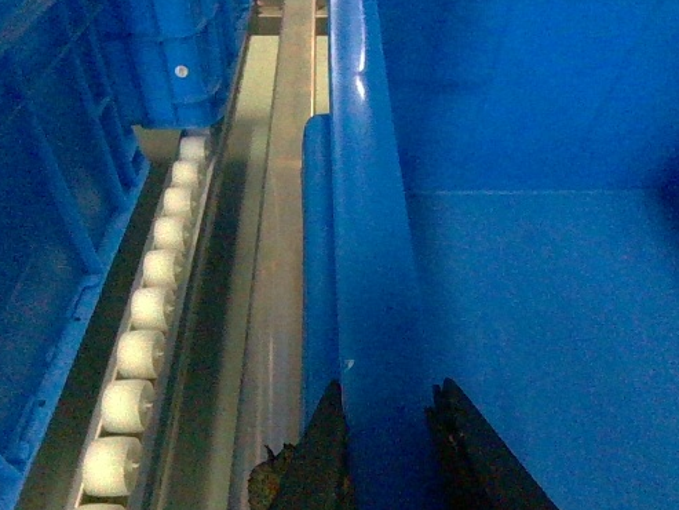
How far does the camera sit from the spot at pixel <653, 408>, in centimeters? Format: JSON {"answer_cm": 26}
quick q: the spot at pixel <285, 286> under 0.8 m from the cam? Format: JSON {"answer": true}
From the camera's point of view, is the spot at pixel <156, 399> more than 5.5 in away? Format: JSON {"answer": true}
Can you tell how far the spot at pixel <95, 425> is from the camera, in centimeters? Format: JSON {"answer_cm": 31}
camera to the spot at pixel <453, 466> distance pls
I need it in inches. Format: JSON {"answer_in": 3}
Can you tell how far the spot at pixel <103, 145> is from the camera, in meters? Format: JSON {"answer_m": 0.37}
